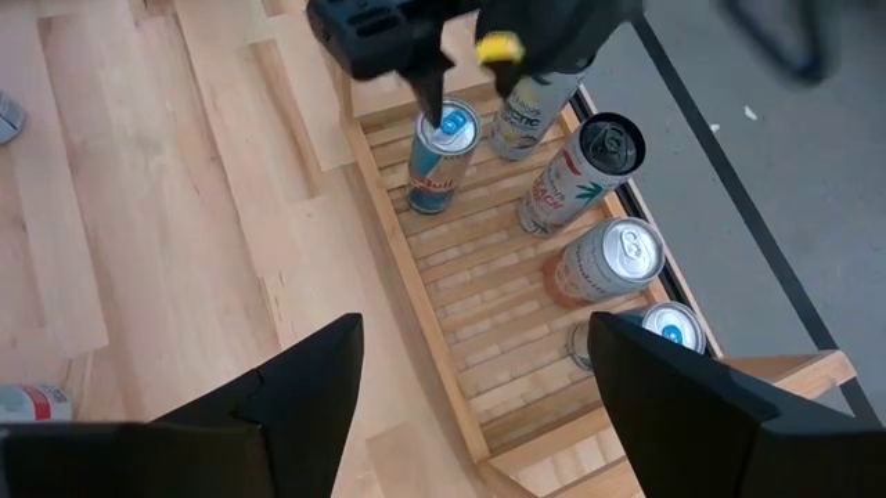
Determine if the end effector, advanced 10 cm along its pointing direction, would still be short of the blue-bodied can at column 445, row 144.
Yep.
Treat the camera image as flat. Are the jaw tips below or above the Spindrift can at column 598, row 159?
Below.
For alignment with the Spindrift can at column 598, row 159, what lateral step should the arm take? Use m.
0.112 m to the right.
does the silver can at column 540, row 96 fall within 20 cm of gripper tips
Nope.
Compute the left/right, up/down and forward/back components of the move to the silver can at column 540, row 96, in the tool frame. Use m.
0.077 m to the right, then 0.045 m up, then 0.318 m forward.
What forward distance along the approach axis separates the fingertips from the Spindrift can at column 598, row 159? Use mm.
254 mm.
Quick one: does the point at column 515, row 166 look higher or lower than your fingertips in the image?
Higher.
